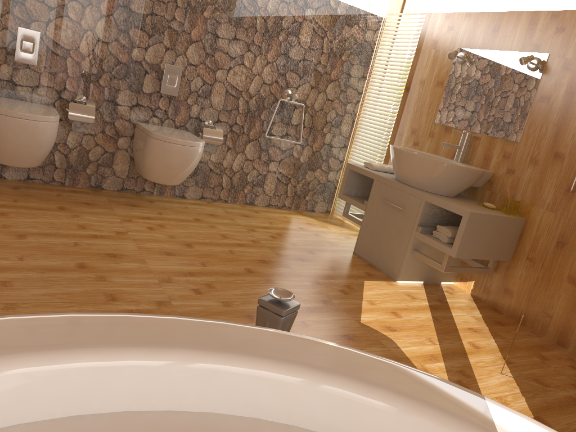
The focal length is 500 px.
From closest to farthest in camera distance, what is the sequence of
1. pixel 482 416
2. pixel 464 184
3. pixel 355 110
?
pixel 482 416
pixel 464 184
pixel 355 110

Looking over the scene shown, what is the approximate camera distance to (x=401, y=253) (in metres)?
3.05

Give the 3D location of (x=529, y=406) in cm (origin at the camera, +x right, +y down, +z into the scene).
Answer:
(95, 75, 195)

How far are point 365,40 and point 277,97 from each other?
910 mm

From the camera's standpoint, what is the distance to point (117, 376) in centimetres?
42

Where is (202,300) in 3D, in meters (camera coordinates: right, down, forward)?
(-0.37, 0.37, 2.16)

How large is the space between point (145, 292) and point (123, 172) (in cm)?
160

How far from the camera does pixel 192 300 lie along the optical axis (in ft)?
7.01

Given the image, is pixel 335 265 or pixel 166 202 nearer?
pixel 335 265

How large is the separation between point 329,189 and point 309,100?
2.66ft

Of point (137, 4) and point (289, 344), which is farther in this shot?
point (137, 4)

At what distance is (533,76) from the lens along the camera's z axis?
2944 mm

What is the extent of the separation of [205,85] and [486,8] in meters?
2.03

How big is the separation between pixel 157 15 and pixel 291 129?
1312mm

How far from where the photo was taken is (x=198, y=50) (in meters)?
3.45

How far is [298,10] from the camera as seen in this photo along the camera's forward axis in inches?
146

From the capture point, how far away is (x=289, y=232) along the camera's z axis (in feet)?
11.8

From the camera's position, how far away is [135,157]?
3421 millimetres

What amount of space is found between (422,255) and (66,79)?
2.45 meters

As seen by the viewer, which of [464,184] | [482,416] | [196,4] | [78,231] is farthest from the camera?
[196,4]

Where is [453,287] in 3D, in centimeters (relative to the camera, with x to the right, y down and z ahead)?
(108, 46, 325)

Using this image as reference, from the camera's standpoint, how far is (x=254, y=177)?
3.99 m
